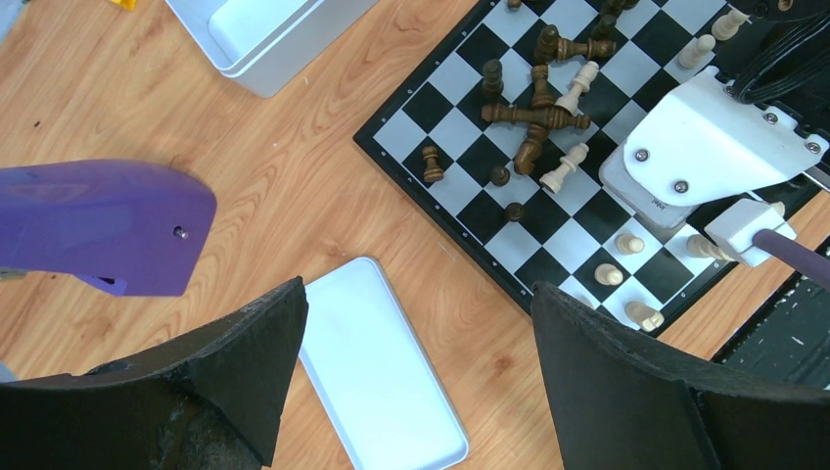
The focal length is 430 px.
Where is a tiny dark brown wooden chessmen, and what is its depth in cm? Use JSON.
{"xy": [434, 173], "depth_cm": 33.4}
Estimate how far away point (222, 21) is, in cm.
39.2
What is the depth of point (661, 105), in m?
0.170
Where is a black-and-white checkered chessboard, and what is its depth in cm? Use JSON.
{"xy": [551, 249], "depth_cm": 33.1}
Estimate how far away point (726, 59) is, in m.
0.195
